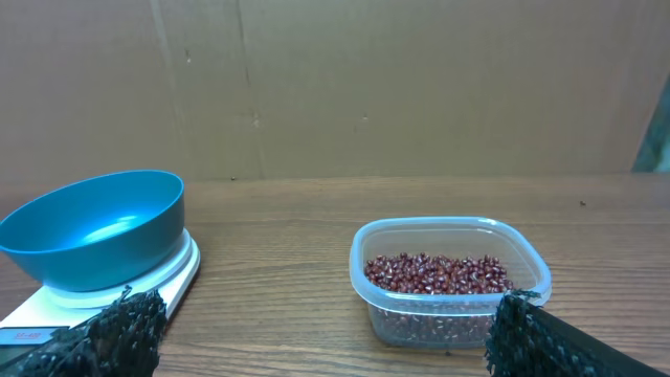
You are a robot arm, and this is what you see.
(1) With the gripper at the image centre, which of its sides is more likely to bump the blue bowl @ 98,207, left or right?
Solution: Left.
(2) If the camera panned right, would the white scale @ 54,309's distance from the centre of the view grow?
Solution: Yes.
